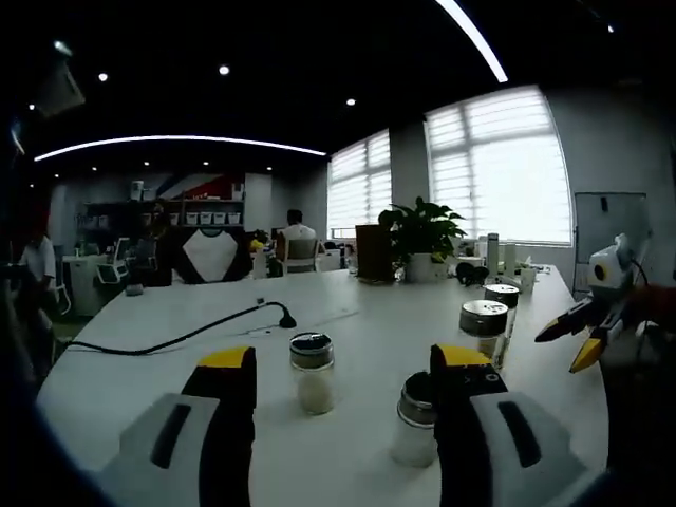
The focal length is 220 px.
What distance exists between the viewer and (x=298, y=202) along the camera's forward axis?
540.6cm

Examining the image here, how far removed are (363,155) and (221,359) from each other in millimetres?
3884

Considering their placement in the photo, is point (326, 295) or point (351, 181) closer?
point (326, 295)

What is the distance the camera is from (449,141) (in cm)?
228.5

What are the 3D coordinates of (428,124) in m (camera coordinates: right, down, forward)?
(1.117, -1.704, 2.489)

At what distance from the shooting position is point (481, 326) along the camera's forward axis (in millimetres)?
172

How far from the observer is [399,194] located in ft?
9.626

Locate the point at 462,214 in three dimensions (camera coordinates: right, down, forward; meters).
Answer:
(1.337, -0.410, 2.272)

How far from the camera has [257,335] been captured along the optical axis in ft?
1.287

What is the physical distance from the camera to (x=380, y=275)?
98.2cm

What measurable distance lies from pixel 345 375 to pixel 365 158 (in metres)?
3.705

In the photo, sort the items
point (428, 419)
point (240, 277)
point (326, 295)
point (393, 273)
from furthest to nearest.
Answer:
point (240, 277), point (393, 273), point (326, 295), point (428, 419)

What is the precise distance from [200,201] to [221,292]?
14.137ft

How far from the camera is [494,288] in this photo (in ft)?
0.849

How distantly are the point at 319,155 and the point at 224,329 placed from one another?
4739 millimetres

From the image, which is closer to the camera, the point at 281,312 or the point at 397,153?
the point at 281,312

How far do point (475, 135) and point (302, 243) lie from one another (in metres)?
2.467

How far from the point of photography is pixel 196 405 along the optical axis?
46mm

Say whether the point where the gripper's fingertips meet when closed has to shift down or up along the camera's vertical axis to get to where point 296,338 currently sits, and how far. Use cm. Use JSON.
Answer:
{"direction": "down", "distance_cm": 4.0}

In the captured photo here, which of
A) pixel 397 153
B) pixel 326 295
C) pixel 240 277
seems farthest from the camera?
pixel 397 153

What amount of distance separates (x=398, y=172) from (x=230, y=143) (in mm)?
3389

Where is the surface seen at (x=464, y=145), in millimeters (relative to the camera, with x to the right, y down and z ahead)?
(1405, -1247, 2137)

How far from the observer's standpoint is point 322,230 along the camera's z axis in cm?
458.9

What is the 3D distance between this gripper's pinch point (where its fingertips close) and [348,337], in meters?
0.306

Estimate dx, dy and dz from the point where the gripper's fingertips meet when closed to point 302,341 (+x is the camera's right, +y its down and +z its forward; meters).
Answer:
(-0.040, 0.040, 0.082)

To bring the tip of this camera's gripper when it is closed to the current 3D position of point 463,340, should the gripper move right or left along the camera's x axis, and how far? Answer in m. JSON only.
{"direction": "right", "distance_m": 0.120}

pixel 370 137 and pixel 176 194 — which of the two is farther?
pixel 176 194
